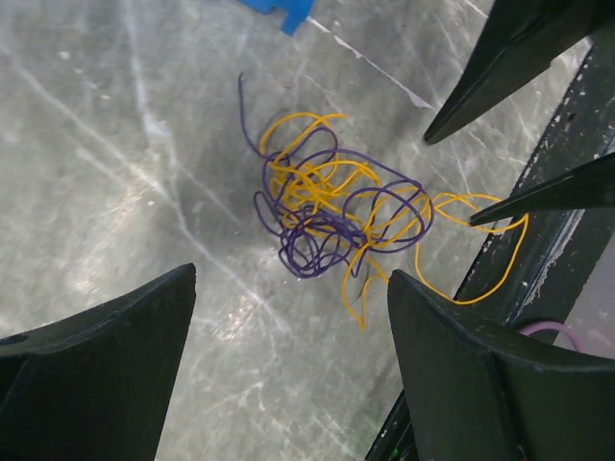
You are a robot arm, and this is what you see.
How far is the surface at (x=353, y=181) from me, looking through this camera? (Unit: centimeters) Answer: Roughly 27.2 cm.
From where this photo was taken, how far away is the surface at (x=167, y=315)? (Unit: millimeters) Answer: That's 120 mm.
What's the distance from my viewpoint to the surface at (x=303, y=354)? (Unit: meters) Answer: 0.286 m.
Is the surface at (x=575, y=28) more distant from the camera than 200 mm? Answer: No
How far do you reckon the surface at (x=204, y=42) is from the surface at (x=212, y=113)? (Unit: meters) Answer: Roughly 0.043 m in a straight line.
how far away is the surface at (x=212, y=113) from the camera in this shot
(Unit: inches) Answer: I'd estimate 9.5 in.
